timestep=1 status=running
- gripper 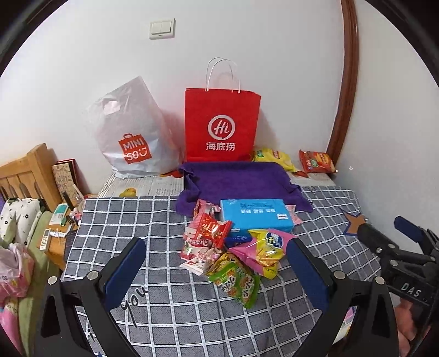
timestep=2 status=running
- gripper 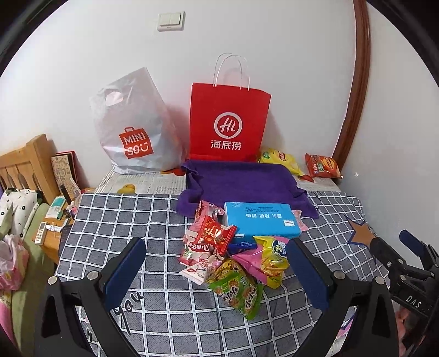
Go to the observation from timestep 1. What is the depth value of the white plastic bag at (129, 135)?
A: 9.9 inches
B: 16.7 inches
B: 16.7 inches
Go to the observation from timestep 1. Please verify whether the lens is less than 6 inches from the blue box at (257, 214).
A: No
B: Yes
A: No
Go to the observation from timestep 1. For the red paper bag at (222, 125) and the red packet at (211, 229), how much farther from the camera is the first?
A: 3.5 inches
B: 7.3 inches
B: 7.3 inches
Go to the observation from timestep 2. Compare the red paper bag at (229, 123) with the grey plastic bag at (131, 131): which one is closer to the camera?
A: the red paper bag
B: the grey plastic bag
B: the grey plastic bag
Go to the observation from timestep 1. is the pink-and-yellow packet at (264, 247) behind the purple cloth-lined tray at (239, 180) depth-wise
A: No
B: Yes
A: No
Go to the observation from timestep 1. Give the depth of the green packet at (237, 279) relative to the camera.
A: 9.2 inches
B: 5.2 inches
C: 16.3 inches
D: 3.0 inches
A: 9.2 inches
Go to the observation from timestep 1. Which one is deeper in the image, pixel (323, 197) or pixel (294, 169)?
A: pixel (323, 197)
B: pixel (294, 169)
B: pixel (294, 169)
